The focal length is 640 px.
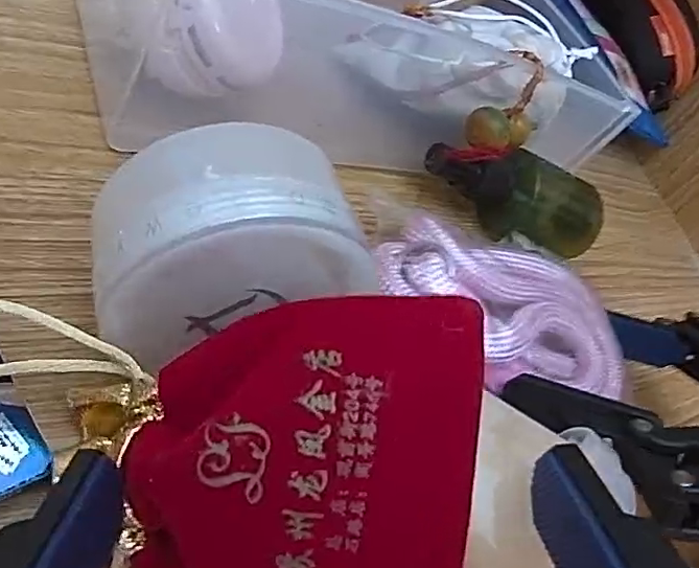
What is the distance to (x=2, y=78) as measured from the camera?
184 mm

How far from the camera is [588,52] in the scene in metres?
0.306

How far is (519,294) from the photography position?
240 mm

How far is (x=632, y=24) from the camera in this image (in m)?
0.454

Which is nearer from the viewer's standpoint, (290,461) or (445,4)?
(290,461)

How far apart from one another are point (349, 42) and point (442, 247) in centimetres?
8.2

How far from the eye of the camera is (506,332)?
0.734 ft

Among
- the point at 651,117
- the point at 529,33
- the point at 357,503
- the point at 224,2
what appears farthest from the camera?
the point at 651,117

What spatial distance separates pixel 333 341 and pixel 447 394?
0.072 feet

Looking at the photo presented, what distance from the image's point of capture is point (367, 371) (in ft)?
0.360

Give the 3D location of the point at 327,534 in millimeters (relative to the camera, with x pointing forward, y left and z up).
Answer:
(106, 4, -44)

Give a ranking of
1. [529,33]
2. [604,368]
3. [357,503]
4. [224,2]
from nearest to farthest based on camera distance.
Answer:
[357,503] < [224,2] < [604,368] < [529,33]

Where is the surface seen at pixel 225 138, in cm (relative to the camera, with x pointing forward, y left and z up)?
(12.7, 2.5, 3.0)

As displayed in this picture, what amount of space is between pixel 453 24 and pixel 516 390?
0.174 metres

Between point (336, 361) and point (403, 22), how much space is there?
12.7 cm

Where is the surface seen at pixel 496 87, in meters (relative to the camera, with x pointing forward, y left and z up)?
(0.245, -0.059, 0.079)

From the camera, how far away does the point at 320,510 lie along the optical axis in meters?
0.107

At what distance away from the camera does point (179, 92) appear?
0.184 metres

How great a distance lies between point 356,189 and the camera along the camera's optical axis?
25.8cm

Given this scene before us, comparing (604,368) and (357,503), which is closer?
(357,503)

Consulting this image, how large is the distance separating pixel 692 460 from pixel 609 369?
80 millimetres

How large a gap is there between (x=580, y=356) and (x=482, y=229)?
8.1 cm
